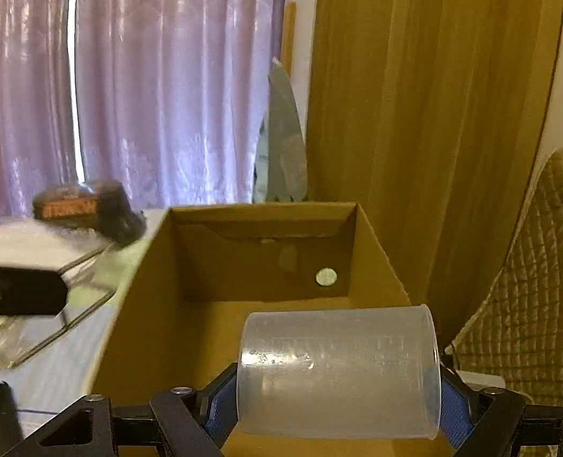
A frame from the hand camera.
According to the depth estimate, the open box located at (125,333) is 0.26m from the camera.
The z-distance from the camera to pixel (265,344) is 0.13m.
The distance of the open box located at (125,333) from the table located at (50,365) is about 0.20m.
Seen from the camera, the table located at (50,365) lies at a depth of 0.38m.
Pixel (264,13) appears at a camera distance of 1.29m.
